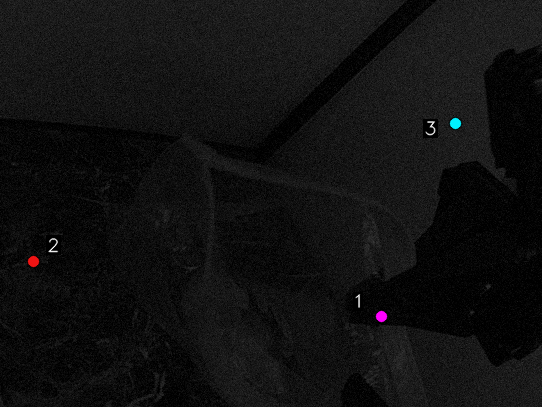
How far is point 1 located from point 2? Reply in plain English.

Measured in 3D, the distance from point 1 to point 2 is 332 mm.

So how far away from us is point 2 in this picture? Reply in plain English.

From where the picture was taken, point 2 is about 289 mm away.

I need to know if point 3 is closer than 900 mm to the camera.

yep

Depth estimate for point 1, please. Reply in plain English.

The distance between the camera and point 1 comes out to 143 mm.

